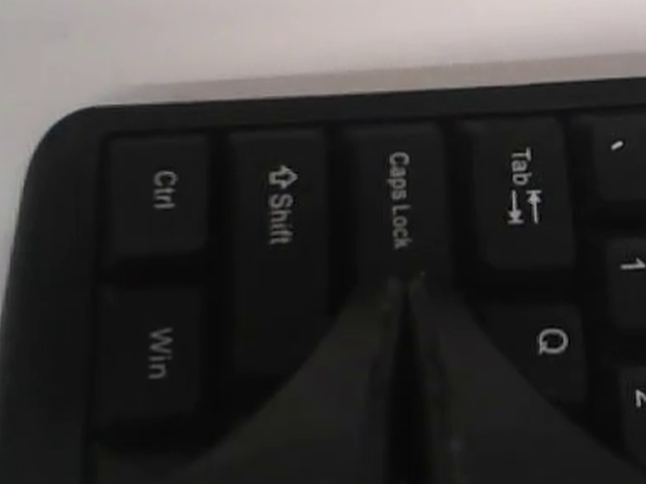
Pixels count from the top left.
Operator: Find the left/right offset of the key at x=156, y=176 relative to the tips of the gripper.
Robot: left 3.9 cm
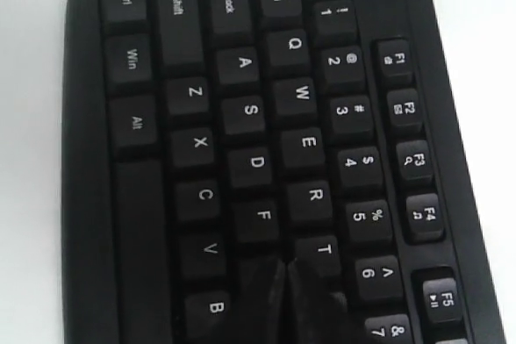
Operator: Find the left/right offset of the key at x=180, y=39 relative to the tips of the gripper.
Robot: left 3.7 cm
